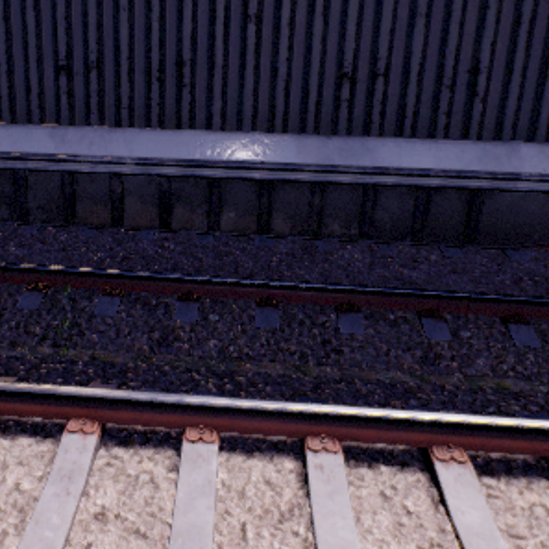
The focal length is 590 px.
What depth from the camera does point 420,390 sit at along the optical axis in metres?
5.08

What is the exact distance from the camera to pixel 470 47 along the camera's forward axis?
5096 mm

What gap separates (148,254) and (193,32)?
294cm

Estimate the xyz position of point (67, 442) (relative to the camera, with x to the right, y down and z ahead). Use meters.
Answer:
(-1.32, 1.04, 3.73)

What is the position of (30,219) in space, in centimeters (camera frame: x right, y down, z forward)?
(-236, -54, 539)

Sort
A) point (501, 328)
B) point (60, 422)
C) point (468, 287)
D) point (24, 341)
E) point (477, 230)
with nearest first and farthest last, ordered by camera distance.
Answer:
point (60, 422) < point (24, 341) < point (477, 230) < point (501, 328) < point (468, 287)

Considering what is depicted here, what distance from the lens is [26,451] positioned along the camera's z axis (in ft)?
12.3

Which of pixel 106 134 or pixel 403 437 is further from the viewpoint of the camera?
pixel 106 134

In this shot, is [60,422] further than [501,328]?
No

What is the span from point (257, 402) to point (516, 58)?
11.7 ft

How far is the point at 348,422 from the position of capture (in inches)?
160

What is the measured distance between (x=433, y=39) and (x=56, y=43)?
10.7 ft

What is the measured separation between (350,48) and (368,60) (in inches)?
7.7

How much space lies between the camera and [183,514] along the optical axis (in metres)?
3.41

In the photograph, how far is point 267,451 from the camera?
401cm

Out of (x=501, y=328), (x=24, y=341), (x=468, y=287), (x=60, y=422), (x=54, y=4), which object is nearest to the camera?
(x=60, y=422)

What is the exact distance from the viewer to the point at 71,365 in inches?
193

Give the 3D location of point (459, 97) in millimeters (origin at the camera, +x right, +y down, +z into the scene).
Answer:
(1565, -1567, 5257)

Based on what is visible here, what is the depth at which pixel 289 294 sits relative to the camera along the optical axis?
6022 mm

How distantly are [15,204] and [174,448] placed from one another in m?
2.86

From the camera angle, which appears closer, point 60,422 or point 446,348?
point 60,422

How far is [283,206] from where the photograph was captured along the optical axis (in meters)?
5.46

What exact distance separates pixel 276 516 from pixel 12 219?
3.62m
